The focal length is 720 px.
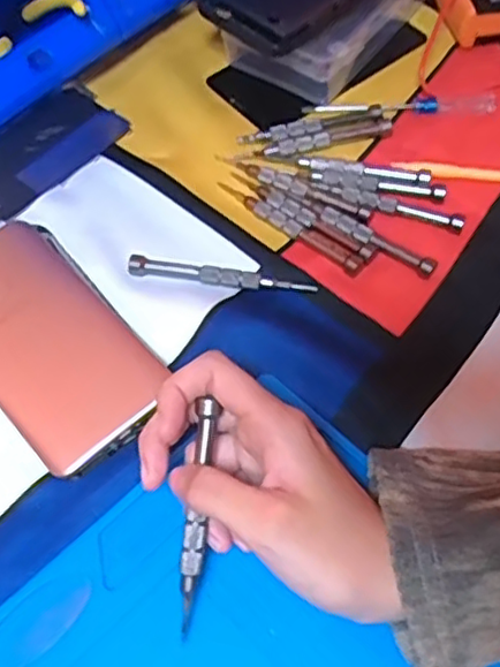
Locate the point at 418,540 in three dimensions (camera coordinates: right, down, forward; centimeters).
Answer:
(6.6, 8.2, 27.5)

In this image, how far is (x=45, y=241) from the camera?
1.402 feet

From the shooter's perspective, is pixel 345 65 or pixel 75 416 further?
pixel 345 65

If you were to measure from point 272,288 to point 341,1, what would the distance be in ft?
0.660

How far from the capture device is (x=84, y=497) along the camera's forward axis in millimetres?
350

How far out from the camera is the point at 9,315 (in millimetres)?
397

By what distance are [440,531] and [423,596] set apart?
0.085ft

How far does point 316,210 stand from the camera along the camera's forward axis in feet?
1.403

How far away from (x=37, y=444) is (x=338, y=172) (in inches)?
9.21

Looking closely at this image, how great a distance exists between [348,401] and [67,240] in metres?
0.190

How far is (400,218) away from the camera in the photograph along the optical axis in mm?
422

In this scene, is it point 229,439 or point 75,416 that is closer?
point 229,439

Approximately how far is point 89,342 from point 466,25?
33.3 cm

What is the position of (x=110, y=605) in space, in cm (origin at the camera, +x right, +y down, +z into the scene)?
(-6.2, 12.2, 32.2)

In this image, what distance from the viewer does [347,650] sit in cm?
30.2

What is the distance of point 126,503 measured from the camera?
338 millimetres

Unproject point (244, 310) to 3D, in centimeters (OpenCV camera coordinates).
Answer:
(-0.2, -1.2, 39.3)

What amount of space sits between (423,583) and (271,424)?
0.281ft

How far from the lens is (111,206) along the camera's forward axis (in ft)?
1.452

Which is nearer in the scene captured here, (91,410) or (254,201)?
(91,410)

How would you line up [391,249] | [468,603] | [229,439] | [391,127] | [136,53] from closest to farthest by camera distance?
[468,603], [229,439], [391,249], [391,127], [136,53]

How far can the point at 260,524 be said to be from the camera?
0.862 feet

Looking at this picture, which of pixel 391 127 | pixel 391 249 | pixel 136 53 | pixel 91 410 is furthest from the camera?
pixel 136 53
